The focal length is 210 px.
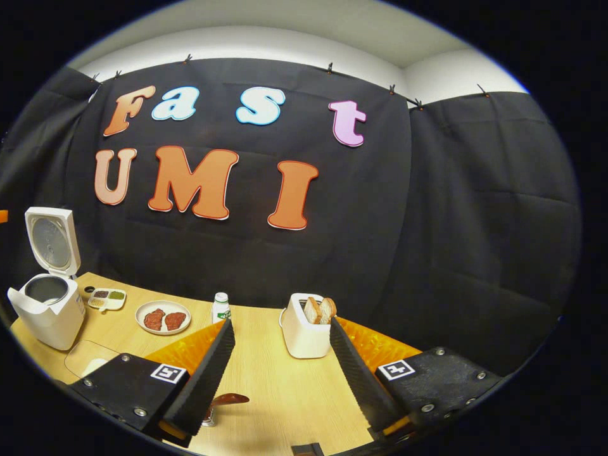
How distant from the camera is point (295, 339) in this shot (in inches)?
17.96

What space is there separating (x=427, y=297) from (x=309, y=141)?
34.01 inches

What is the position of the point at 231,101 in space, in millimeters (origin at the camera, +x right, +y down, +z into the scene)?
(-288, -619, 662)

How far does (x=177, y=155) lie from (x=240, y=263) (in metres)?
0.587

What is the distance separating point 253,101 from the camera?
68.0 cm

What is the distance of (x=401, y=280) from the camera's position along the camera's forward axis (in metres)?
0.811

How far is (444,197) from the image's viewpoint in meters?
0.688

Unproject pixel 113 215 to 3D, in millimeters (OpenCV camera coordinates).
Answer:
(-888, -74, 627)

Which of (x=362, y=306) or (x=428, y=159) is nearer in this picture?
(x=428, y=159)

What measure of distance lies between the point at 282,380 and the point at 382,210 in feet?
2.784

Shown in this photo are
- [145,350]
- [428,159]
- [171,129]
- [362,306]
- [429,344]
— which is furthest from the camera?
[362,306]

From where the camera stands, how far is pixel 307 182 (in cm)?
79.7

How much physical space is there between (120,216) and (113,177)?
224 mm

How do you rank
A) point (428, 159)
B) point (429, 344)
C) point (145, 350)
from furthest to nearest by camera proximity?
1. point (428, 159)
2. point (429, 344)
3. point (145, 350)

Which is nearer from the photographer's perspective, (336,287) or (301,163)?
(301,163)

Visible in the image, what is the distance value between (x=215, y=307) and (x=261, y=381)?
0.865 feet

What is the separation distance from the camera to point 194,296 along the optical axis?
2.572 feet

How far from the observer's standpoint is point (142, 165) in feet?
2.048

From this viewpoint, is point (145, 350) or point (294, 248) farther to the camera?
point (294, 248)

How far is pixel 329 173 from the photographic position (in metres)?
0.809

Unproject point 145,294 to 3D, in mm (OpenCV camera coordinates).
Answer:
(-661, 321, 617)

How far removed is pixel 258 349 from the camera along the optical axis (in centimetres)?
48.5

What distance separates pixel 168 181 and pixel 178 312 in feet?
1.943
